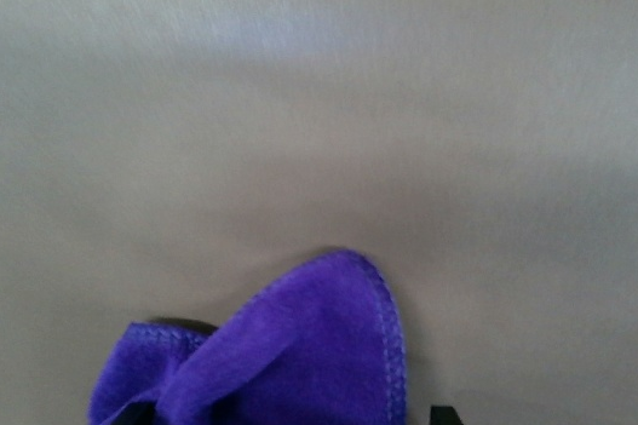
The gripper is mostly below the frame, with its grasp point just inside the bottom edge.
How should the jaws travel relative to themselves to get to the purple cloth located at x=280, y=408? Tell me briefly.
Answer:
Travel 0.1 in left, 0.5 in up and 0.9 in back.
